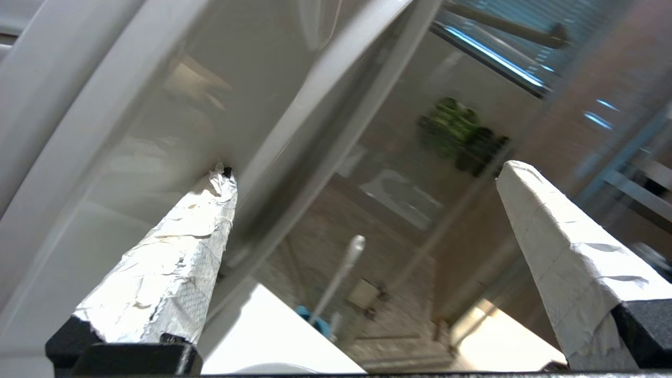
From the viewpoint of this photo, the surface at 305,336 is 50.0 cm away.
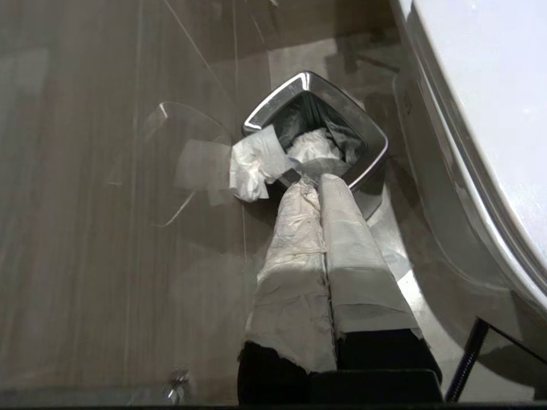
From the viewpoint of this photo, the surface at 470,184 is 41.1 cm away.
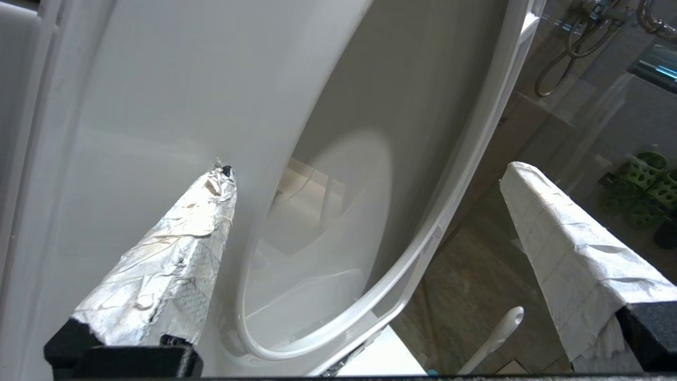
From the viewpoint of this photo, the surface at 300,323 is 27.8 cm away.
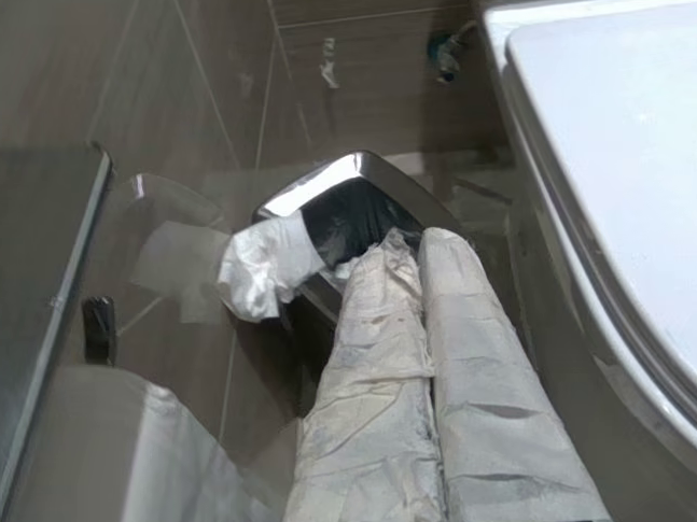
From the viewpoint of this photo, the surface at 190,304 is 59.4 cm away.
